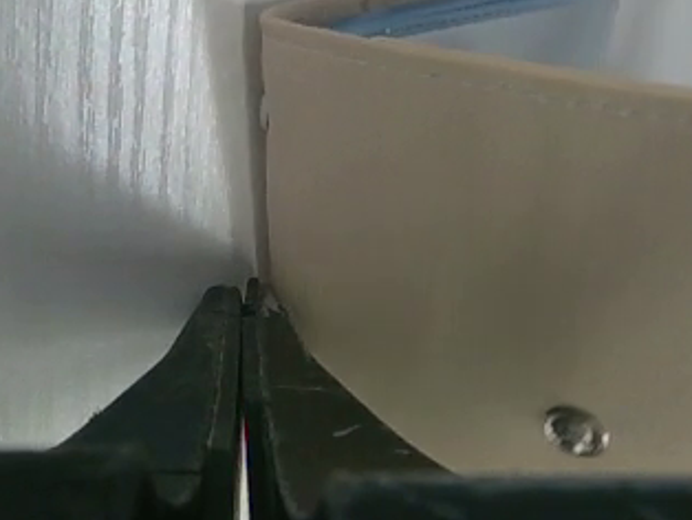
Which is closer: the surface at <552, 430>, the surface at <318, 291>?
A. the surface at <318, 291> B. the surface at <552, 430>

B. the surface at <552, 430>

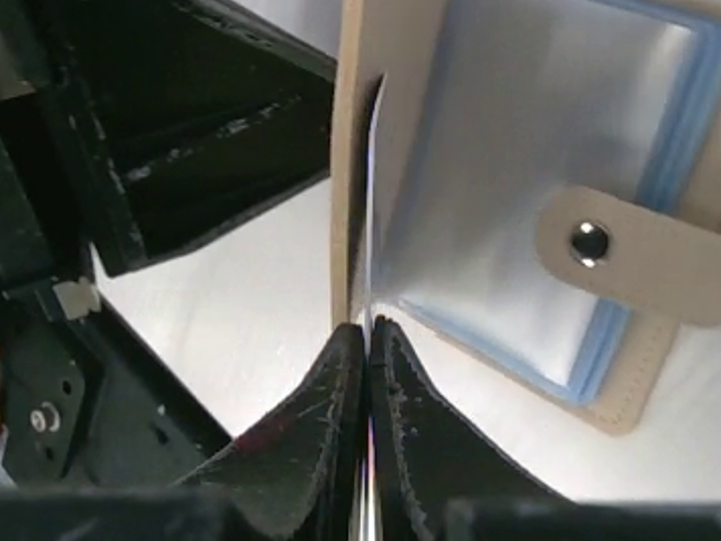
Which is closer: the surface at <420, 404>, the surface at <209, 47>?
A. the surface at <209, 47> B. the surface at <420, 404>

B. the surface at <420, 404>

